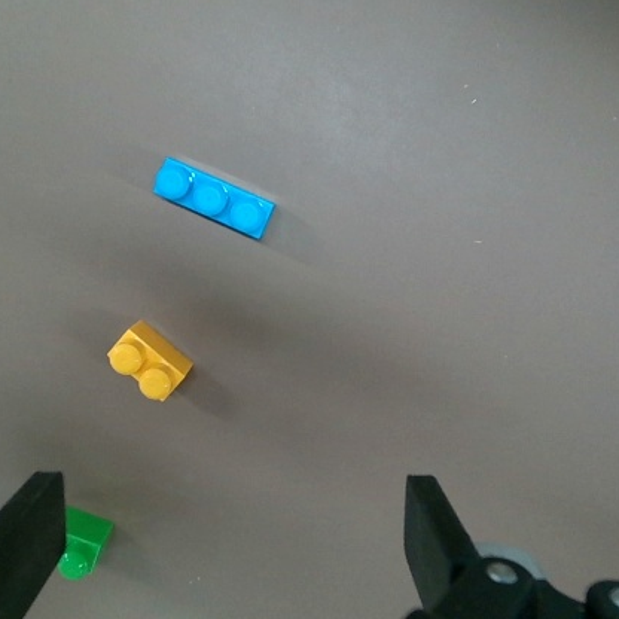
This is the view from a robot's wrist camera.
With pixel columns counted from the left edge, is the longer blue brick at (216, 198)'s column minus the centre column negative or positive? Negative.
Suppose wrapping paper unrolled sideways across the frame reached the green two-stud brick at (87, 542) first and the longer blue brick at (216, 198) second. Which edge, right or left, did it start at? Left.
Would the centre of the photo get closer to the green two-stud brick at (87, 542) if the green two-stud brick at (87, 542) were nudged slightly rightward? Yes.
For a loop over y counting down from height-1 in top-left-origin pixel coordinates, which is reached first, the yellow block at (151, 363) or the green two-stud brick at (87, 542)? The green two-stud brick.
